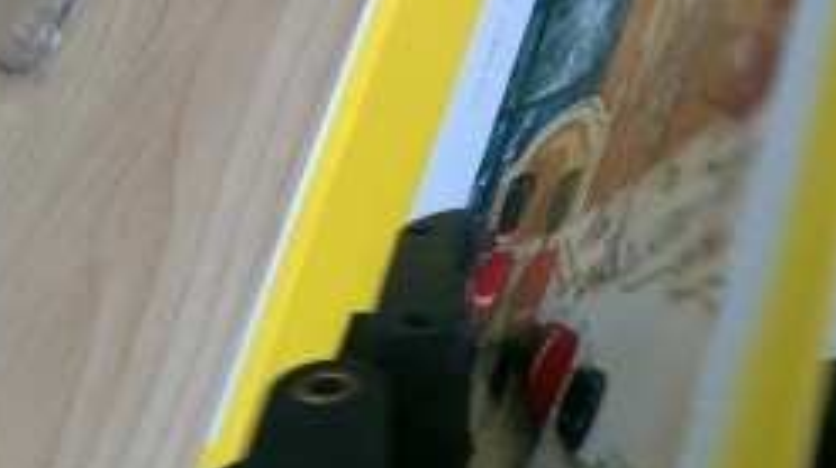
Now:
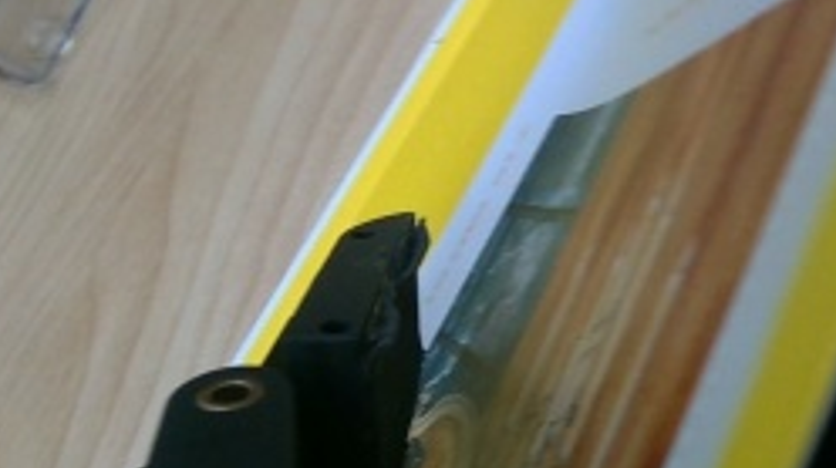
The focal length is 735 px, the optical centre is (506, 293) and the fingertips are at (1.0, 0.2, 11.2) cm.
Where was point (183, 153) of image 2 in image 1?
[185, 127]
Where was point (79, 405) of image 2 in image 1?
[83, 382]
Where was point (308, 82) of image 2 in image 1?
[311, 52]
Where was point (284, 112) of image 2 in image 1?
[289, 82]
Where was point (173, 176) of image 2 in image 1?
[175, 151]
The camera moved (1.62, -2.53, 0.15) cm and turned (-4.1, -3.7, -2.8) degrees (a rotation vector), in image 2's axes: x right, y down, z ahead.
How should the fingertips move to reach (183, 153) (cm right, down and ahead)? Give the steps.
In image 1: (185, 127)
Lens distortion: small
Corrected for the turn = (185, 127) rotated by (4.1, 3.7, 2.8) degrees = (244, 61)
Shift in y = 61 − 153 = -92 px
Pixels from centre = 61 − 293 = -232 px
Depth = (focal length × move down − pixels from centre × move ahead) ÷ shift = (735 × (-2.53) − (-232) × 0.15) ÷ (-92) = (-1859.55 − (-34.8)) ÷ (-92) = -1824.75 ÷ (-92) = 19.8 cm
Right of the camera = (x − centre x) × depth ÷ focal length = (183 − 506) × 19.8 ÷ 735 = -8.7 cm
Down from the camera = (y − centre y) × depth ÷ focal length = (153 − 293) × 19.8 ÷ 735 = -3.8 cm
Offset = (right, down, depth) − fingertips = (-8.7, -3.8, 19.8) − (1.0, 0.2, 11.2) = (-9.7, -4.0, 8.6) cm
Would closing now pinch that exact spot? no
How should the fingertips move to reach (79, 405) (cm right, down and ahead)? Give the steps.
In image 1: (83, 382)
Lens distortion: small
Corrected for the turn = (83, 382) rotated by (4.1, 3.7, 2.8) degrees = (144, 308)
Shift in y = 308 − 405 = -97 px
Pixels from centre = 308 − 293 = 15 px
Depth = (focal length × move down − pixels from centre × move ahead) ÷ shift = (735 × (-2.53) − 15 × 0.15) ÷ (-97) = (-1859.55 − 2.25) ÷ (-97) = -1861.8 ÷ (-97) = 19.2 cm
Right of the camera ≈ -11.3 cm
Down from the camera ≈ 3.0 cm
Offset = (right, down, depth) − fingertips = (-11.3, 3.0, 19.2) − (1.0, 0.2, 11.2) = (-12.3, 2.8, 8.0) cm
Would closing now pinch that exact spot? no
